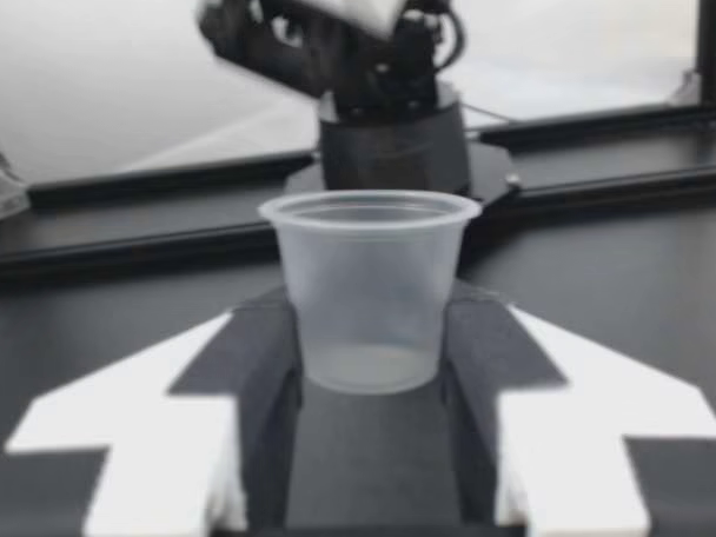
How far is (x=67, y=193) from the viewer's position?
804mm

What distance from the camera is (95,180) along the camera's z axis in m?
0.804

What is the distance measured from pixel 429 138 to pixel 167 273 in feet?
0.775

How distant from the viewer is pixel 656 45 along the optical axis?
833mm

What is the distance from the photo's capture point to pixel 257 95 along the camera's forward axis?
90.7cm

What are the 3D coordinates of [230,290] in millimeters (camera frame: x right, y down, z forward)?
(-96, 16, 570)

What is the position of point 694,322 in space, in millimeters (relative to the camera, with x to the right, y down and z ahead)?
(201, 32, 443)

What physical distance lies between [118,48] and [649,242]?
631 millimetres

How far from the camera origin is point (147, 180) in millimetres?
790

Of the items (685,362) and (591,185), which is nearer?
(685,362)

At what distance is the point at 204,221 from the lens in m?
0.697

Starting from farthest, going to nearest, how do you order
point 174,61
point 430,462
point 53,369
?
point 174,61 → point 53,369 → point 430,462

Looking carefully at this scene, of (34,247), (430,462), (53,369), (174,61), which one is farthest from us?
(174,61)

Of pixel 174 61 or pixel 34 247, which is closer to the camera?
pixel 34 247

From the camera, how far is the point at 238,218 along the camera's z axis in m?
0.690

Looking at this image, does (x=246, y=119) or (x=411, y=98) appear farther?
(x=246, y=119)

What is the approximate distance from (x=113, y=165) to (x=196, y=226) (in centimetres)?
29.4

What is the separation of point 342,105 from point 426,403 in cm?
27.7

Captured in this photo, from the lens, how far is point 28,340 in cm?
55.3

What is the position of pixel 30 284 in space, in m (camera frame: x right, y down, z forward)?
(-0.274, 0.013, 0.637)

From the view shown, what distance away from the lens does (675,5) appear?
81.0cm

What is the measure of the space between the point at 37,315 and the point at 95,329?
0.224ft

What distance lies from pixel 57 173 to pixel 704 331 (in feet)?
2.514
